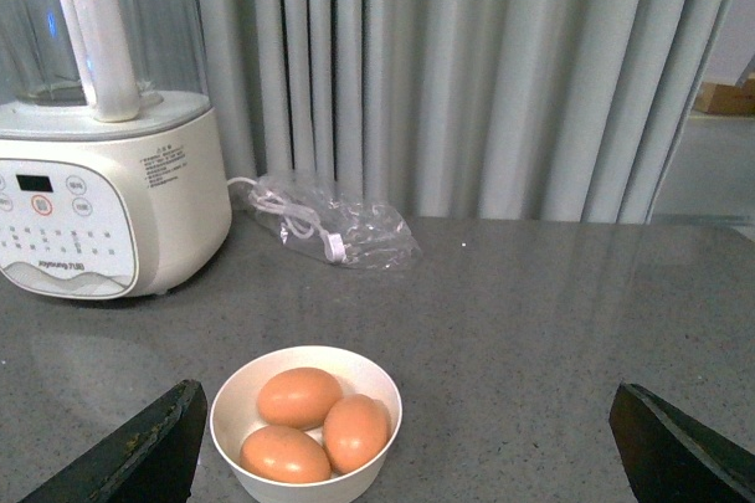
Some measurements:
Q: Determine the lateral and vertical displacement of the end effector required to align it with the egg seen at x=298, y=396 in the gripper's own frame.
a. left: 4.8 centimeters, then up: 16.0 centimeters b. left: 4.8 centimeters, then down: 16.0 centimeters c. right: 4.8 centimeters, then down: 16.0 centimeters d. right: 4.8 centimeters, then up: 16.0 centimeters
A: b
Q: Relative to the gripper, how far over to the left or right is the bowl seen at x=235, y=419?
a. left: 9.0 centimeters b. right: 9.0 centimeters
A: a
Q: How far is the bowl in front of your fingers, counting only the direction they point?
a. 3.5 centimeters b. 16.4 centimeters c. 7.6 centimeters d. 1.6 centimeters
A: b
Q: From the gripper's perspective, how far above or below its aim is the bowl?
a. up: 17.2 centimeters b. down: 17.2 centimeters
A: b
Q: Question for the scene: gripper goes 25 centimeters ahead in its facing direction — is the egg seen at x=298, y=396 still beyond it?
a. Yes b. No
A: b
